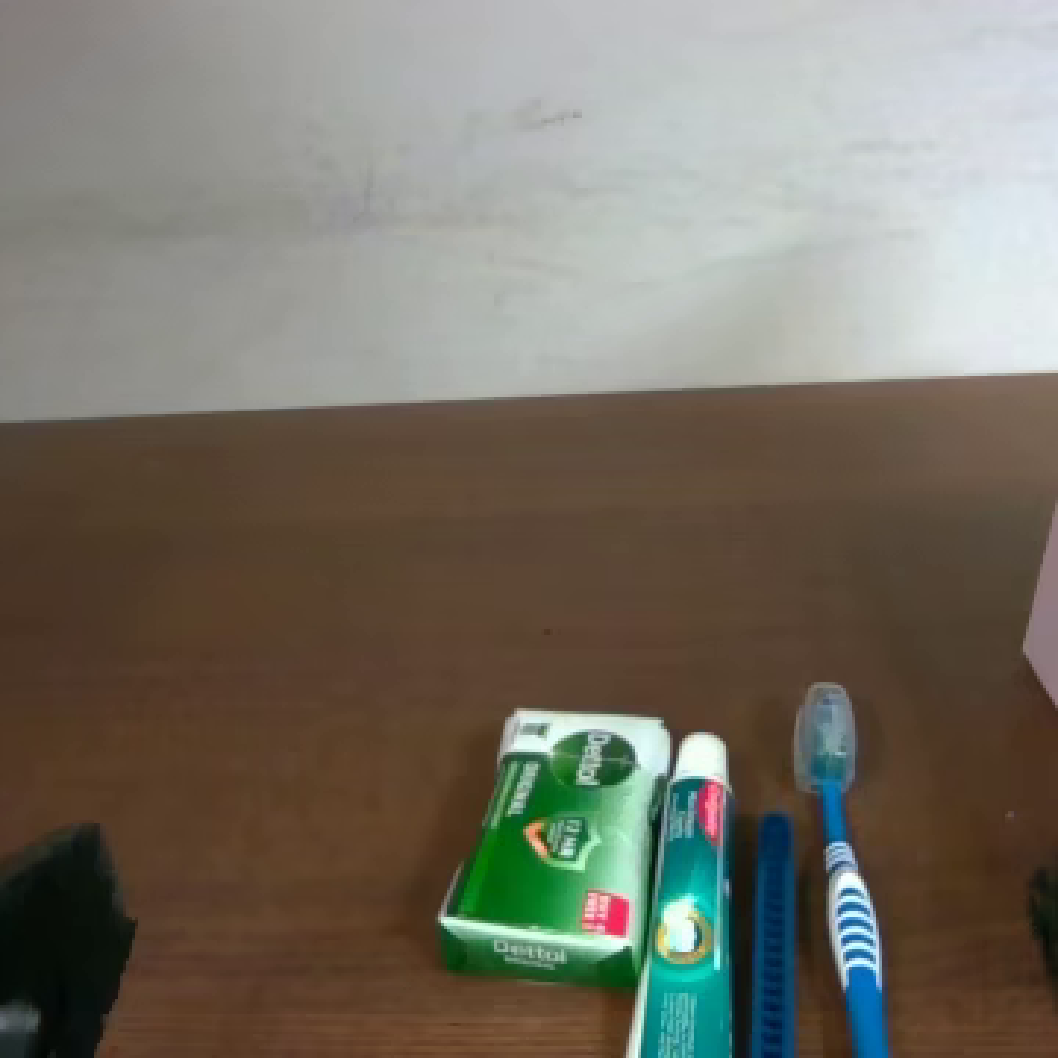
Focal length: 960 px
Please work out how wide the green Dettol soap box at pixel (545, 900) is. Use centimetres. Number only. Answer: 5.1
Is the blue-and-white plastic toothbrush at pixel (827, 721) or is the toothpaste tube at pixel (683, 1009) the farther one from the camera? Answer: blue-and-white plastic toothbrush
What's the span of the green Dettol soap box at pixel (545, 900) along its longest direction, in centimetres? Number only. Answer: 8.4
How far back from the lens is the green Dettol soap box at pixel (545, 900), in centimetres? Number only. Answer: 26.4
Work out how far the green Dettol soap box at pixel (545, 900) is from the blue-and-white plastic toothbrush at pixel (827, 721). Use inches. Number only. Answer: 4.6
